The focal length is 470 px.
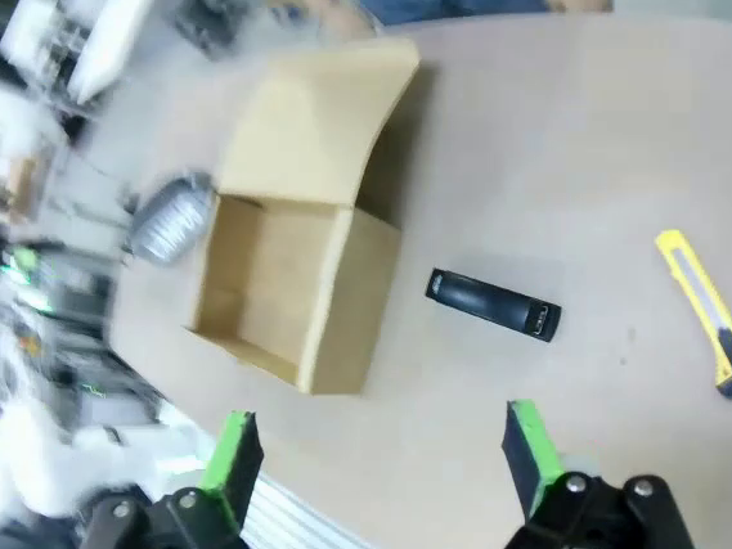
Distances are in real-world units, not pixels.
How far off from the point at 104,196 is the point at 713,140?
12.421 ft

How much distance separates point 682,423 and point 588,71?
326mm

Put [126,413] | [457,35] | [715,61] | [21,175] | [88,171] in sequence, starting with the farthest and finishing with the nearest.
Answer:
[88,171] > [126,413] > [21,175] > [457,35] > [715,61]

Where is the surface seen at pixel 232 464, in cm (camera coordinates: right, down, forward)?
(-3.5, 4.9, 11.0)

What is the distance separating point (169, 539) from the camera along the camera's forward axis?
0.09 m

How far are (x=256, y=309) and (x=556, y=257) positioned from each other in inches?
15.58

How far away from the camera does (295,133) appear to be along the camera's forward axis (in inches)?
19.73

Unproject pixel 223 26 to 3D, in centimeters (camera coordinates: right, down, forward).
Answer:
(-86.9, -152.9, 248.5)

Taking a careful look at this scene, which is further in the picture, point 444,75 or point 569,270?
point 444,75

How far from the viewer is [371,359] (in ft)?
1.59

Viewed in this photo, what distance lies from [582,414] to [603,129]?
0.25 metres

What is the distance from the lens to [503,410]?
386mm

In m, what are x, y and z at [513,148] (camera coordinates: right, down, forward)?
(0.142, -0.122, 0.422)

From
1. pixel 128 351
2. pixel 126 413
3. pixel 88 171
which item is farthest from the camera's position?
pixel 88 171

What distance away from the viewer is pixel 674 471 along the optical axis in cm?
28.3

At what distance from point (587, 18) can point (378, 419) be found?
1.547ft

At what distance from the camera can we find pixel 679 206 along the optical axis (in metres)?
0.32

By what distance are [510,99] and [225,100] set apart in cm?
53.0

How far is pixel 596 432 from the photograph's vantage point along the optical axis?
13.07 inches

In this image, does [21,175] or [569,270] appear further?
[21,175]

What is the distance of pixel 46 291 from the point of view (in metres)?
1.84

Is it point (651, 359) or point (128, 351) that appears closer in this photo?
point (651, 359)

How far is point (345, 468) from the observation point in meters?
0.48
